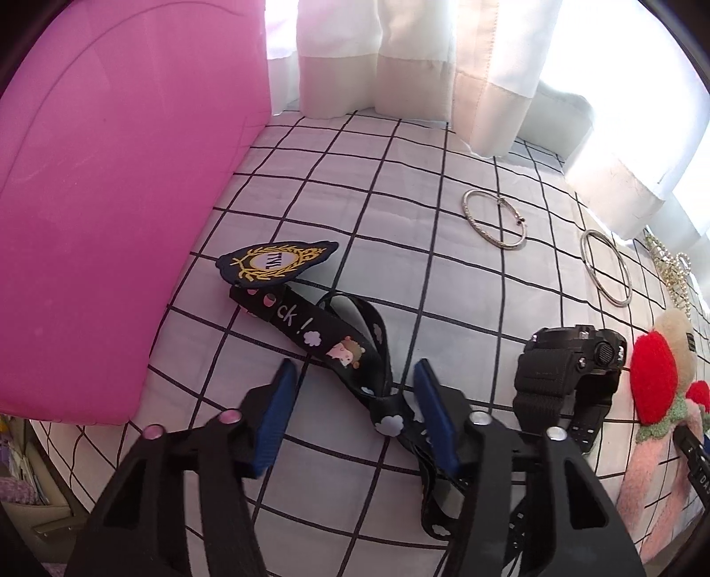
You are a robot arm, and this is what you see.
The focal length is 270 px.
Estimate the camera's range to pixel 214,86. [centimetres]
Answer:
11.6 cm.
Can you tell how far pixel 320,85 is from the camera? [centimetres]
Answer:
19.7 cm.
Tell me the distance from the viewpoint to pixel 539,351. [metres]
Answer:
0.095 m.
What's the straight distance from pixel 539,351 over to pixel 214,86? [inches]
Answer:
9.0 in.
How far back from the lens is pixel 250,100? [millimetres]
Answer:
171 mm.
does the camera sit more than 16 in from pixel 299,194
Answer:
No.
